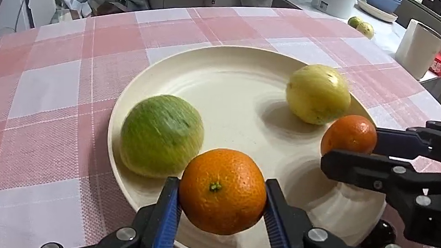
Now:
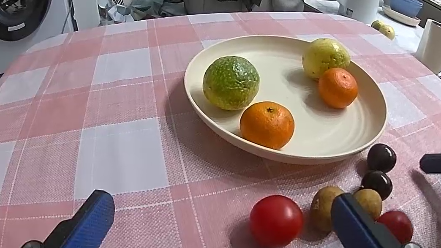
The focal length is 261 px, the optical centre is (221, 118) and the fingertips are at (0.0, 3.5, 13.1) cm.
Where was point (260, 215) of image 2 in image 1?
out of view
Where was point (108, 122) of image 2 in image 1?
[20, 183]
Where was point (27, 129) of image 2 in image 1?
out of view
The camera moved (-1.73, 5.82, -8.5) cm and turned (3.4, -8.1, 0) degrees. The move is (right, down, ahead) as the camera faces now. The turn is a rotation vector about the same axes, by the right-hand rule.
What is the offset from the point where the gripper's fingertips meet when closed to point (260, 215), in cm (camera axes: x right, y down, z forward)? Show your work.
Match in image 1: out of view, so can't triangulate
Depth: about 16.2 cm
Right of the camera: about 2.5 cm
Down from the camera: about 6.4 cm
From the fingertips = (right, down, depth) - fingertips = (2.5, 6.4, 16.2) - (0.0, 3.5, 13.1) = (2.5, 2.9, 3.1) cm
Is that point where the fingertips would close? no
